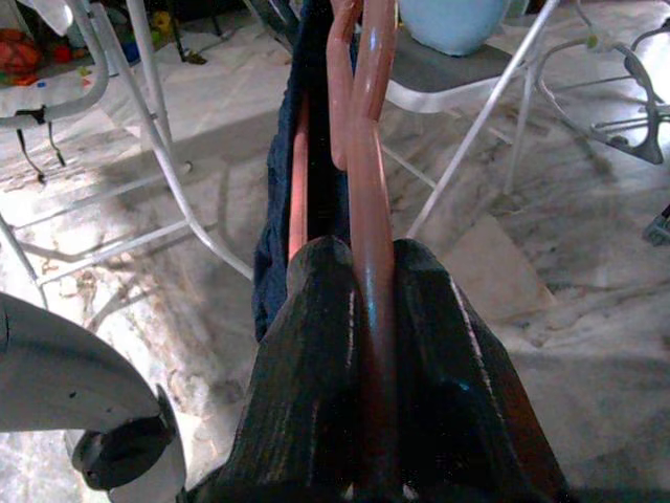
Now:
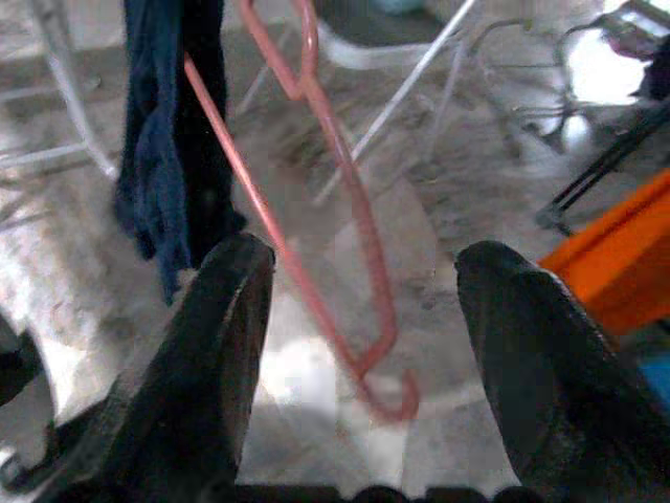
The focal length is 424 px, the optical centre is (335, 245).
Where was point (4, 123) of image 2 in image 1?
[117, 213]
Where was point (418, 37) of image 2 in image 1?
[486, 73]
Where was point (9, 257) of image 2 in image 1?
[129, 331]
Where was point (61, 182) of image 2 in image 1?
[166, 259]
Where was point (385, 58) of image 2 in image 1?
[455, 98]
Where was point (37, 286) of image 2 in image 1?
[153, 356]
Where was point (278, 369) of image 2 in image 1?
hidden
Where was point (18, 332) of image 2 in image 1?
[156, 395]
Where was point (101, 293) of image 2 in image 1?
[208, 359]
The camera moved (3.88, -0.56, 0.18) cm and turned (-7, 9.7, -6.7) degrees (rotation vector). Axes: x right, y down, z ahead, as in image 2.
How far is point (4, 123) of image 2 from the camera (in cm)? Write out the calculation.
In image 1: (117, 213)
Lens distortion: small
Corrected for the turn = (117, 213) rotated by (7, -9.7, 6.7) degrees = (20, 120)
Disparity in x = 20 − 4 = 16 px
Pixels from centre = 20 − 335 = -315 px
Depth = (focal length × move right − pixels from centre × move ahead) / disparity = (424 × 3.88 − (-315) × 0.18) / 16 = (1645.12 − (-56.7)) / 16 = 1701.82 / 16 = 106.4 cm
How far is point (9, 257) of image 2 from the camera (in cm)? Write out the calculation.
In image 1: (129, 331)
Lens distortion: small
Corrected for the turn = (129, 331) rotated by (7, -9.7, 6.7) degrees = (29, 253)
Disparity in x = 29 − 9 = 20 px
Pixels from centre = 29 − 335 = -306 px
Depth = (focal length × move right − pixels from centre × move ahead) / disparity = (424 × 3.88 − (-306) × 0.18) / 20 = (1645.12 − (-55.08)) / 20 = 1700.2 / 20 = 85.0 cm
